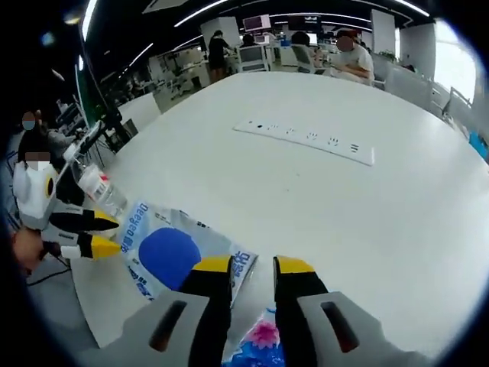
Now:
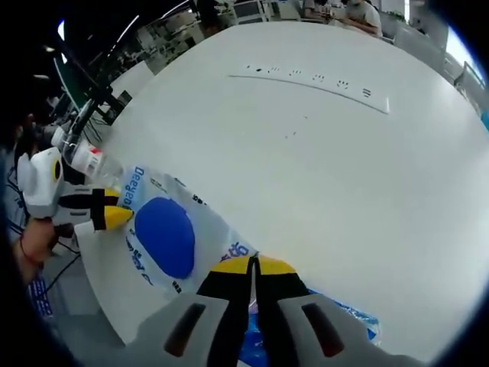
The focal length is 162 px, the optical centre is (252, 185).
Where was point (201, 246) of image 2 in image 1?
hidden
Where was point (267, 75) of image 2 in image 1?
[266, 132]
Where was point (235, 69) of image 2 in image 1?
[238, 123]
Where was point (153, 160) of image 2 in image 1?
[157, 200]
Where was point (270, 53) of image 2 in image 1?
[270, 108]
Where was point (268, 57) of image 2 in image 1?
[268, 113]
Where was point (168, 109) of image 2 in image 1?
[174, 153]
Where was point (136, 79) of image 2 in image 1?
[142, 111]
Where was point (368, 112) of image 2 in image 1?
[354, 167]
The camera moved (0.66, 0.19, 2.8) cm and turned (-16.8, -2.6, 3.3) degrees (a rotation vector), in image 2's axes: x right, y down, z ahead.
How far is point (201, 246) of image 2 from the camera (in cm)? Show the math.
Same point in image 1: hidden, so can't triangulate
Depth: about 14.3 cm
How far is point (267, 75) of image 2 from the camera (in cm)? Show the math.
Same point in image 1: (266, 132)
Lens distortion: too large to triangulate
Depth: about 24.0 cm
